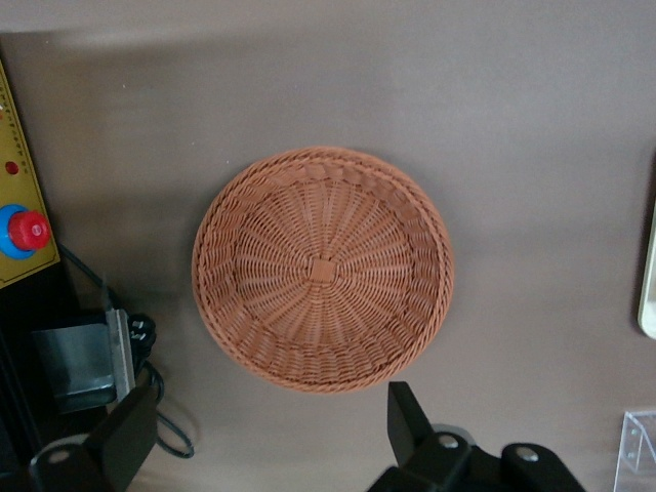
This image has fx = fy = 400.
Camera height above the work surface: 18.6 in
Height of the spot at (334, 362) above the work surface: 1.0 in
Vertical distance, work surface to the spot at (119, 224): 0.0 in
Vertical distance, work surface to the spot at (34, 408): 4.3 in
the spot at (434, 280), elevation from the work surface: 1.8 in
